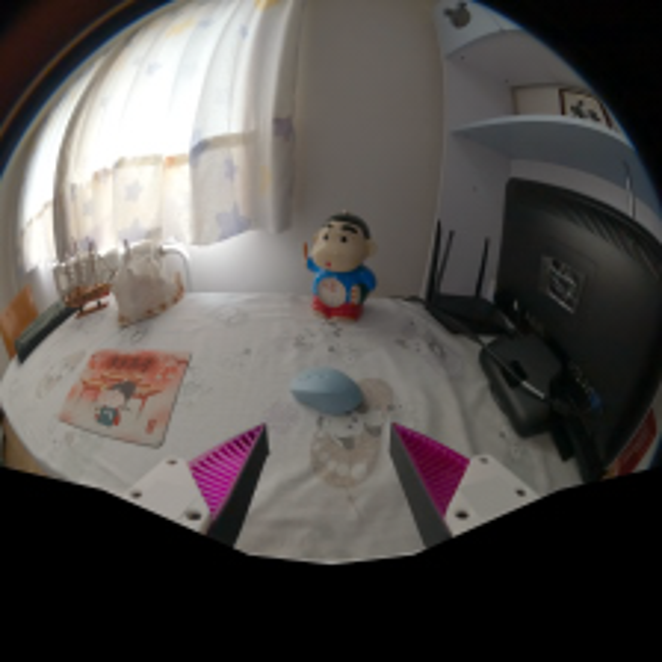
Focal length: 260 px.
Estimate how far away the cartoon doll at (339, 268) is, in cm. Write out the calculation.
Real size: about 21.1 cm
Edges: (339, 214), (339, 317)
Size in the image = 317 - 214 = 103 px
Depth = focal length * real size / size in the image = 260 * 21.1 / 103 = 53.3 cm
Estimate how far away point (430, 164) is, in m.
0.643
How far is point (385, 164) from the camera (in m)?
0.655
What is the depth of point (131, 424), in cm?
26.8
